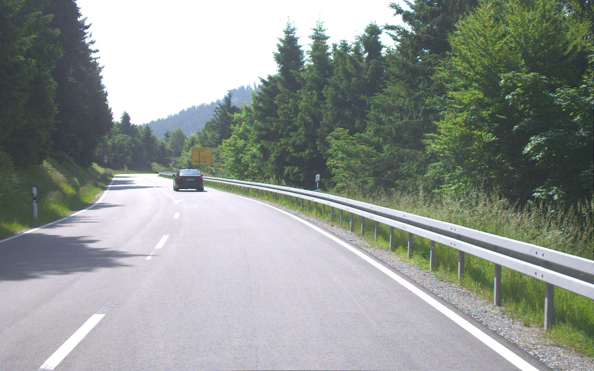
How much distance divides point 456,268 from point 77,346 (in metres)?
7.13

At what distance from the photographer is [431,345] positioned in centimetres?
918

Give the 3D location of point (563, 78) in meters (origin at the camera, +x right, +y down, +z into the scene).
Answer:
(7.99, -3.05, 31.59)

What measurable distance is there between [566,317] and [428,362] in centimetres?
222

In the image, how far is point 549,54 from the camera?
31.5 metres

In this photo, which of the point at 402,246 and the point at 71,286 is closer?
the point at 71,286

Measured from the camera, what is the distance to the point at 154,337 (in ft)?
31.4

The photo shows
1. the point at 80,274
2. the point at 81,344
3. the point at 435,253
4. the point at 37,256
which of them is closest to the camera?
the point at 81,344

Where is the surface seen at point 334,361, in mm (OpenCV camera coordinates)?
(312, 1411, 8351)

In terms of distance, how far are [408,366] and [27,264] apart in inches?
414

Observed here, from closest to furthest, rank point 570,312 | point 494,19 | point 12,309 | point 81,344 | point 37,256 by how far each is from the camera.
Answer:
1. point 81,344
2. point 570,312
3. point 12,309
4. point 37,256
5. point 494,19

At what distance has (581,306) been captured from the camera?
1004 centimetres

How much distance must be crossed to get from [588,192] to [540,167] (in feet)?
13.8

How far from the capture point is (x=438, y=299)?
12.3 meters

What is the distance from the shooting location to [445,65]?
4148 cm

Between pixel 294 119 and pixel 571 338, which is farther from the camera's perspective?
pixel 294 119

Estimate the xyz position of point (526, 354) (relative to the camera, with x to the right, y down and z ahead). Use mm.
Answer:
(1902, 1413, 8706)

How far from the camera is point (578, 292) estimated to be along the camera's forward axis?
8.96 metres

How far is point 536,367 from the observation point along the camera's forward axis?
26.5ft

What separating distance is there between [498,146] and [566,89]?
269cm

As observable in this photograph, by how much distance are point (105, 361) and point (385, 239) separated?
1362 cm

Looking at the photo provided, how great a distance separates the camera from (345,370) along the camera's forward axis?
7924 mm
